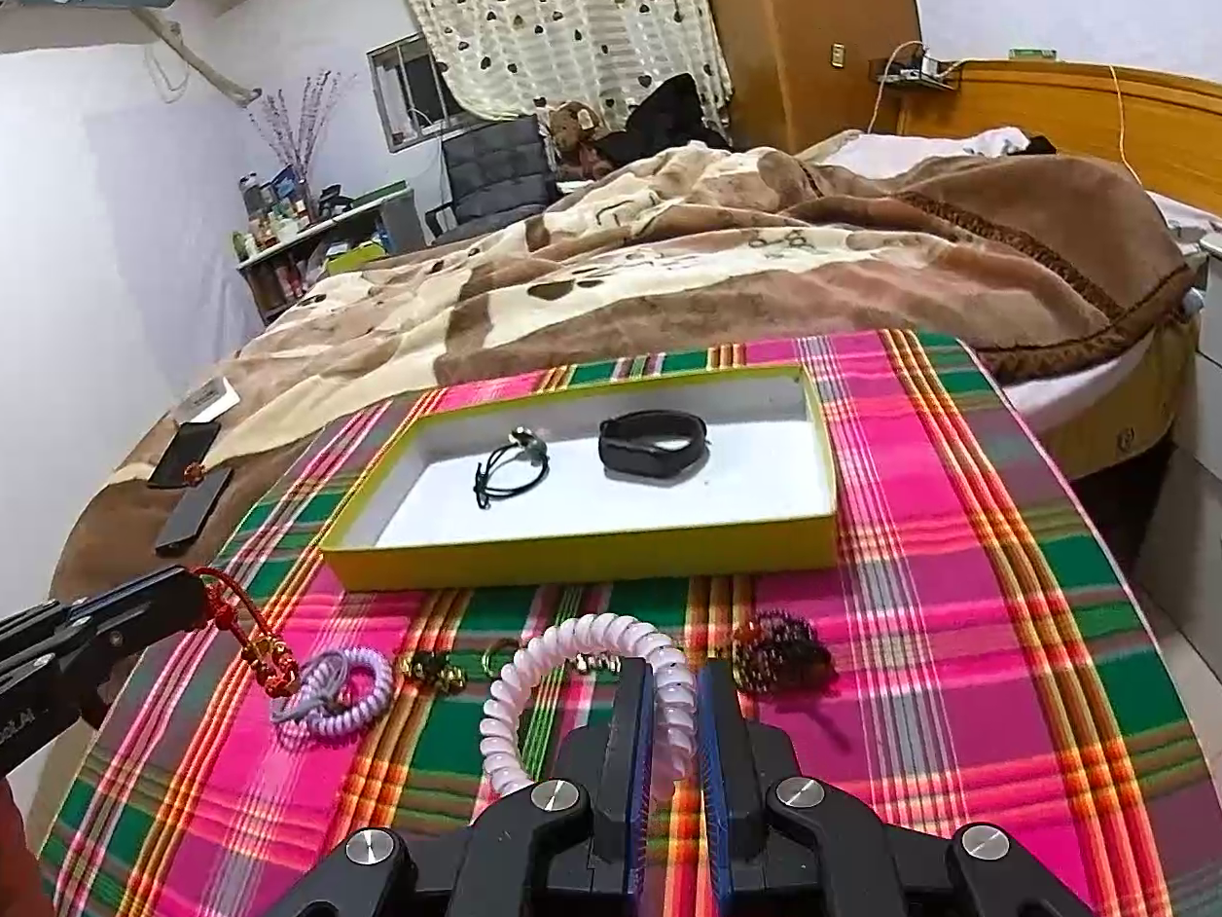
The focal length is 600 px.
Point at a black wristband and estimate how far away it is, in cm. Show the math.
Location: (649, 447)
Edges: (598, 444), (706, 444)
Size in pixels = 706 - 598 = 108 px
Physical size ≈ 6.3 cm
Distance from the camera = focal length · physical size / size in pixels = 600 · 6.3 / 108 = 35.0 cm
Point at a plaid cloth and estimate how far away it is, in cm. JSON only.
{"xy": [1005, 688], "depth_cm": 20.1}
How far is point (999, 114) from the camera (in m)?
1.16
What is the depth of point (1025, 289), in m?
0.62
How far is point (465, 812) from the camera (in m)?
0.20
